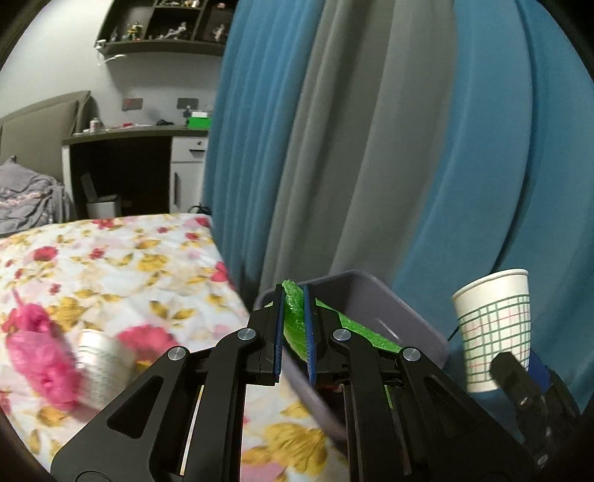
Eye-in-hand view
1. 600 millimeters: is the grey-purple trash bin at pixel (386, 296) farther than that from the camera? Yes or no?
no
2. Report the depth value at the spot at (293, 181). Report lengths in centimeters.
roughly 42.3 centimeters
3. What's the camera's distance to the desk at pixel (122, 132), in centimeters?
roughly 87.3 centimeters
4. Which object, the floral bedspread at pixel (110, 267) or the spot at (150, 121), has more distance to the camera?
the spot at (150, 121)
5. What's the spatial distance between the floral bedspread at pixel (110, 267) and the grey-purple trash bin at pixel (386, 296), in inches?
roughly 19.2 inches
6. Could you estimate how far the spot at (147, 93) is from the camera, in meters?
roughly 1.174 meters
